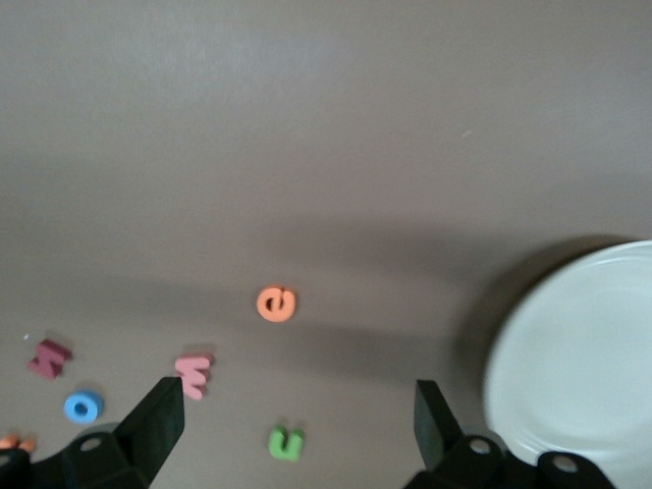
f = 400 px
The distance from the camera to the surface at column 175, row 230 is 27.0 cm.
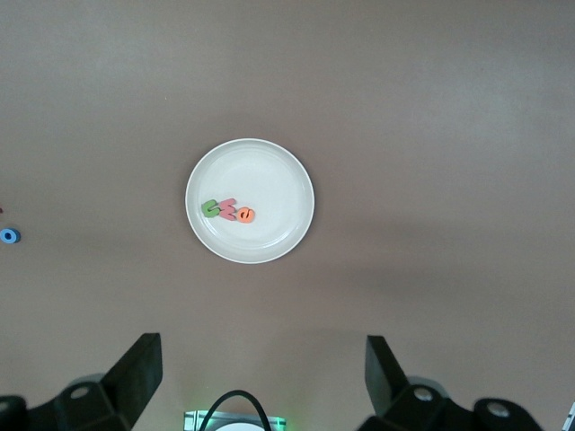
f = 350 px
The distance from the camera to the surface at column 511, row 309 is 63.0 cm.
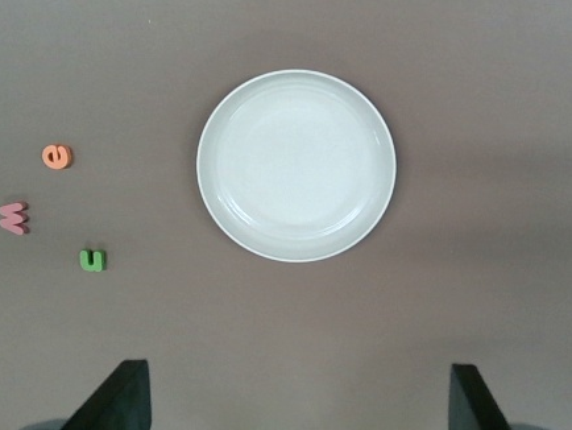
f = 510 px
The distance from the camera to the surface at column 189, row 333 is 61.0 cm.
